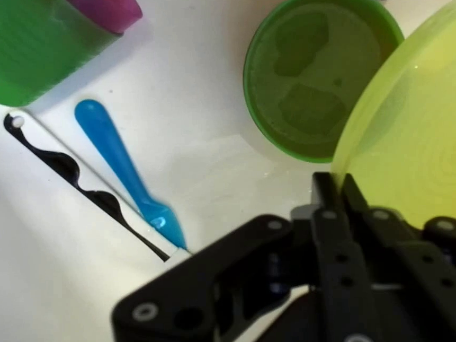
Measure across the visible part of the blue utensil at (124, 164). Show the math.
Actual size ~ 14.1 cm
Edge pixels: (82, 101), (179, 247)
Apparent size = sqrt((179 - 82)**2 + (247 - 101)**2) = 175 px
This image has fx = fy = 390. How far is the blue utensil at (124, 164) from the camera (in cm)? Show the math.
Depth = focal length * actual size / apparent size = 390 * 14.1 / 175 = 31.4 cm
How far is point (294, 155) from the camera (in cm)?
27.8
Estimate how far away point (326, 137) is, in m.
0.30
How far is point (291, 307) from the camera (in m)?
0.09
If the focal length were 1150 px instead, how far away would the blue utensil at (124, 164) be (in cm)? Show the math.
Depth = focal length * actual size / apparent size = 1150 * 14.1 / 175 = 92.7 cm
